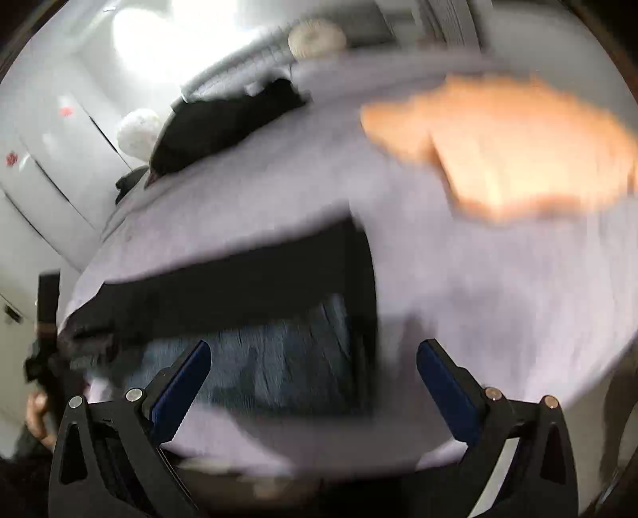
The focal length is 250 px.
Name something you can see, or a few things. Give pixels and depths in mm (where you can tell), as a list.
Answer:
- pants (239, 287): 219 mm
- blue sheet (278, 358)

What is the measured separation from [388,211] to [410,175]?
56 millimetres

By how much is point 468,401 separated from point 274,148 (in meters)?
0.435

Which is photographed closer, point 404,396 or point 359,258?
point 404,396

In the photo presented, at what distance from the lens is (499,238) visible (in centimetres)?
14.6

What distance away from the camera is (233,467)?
0.127 m

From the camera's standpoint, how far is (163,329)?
9.07 inches

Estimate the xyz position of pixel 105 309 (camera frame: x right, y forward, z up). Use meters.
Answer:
(-0.400, 0.342, -0.078)

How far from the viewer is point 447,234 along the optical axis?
168 millimetres

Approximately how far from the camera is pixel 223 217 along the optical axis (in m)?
0.312

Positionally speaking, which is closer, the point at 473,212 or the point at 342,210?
the point at 473,212

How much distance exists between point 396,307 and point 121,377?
314mm

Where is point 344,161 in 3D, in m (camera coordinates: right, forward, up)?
(0.036, 0.270, 0.127)

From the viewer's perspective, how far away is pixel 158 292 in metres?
0.282

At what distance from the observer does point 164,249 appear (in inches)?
13.82

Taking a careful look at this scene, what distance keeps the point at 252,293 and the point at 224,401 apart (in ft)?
0.307

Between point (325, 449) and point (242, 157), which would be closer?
point (325, 449)

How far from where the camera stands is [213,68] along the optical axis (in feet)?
4.193
